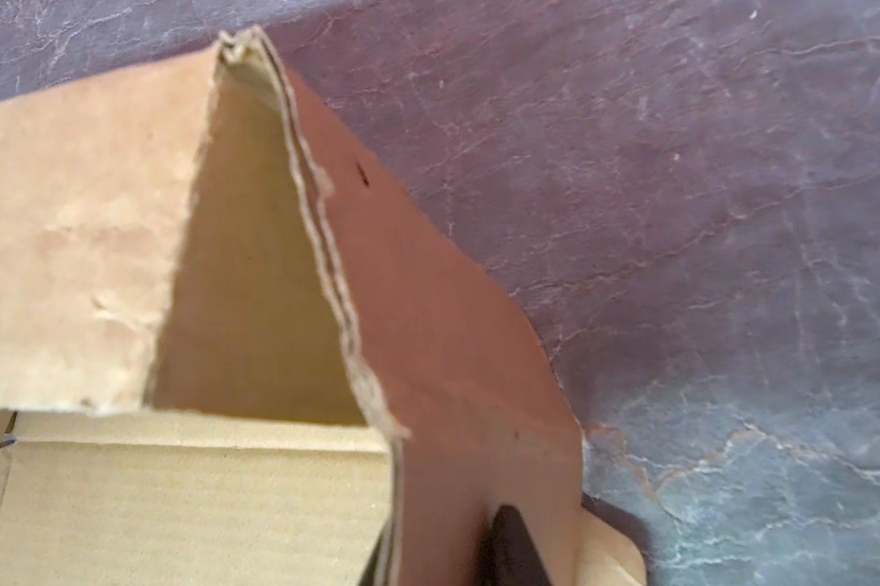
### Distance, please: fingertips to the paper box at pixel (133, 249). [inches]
about 2.7 in

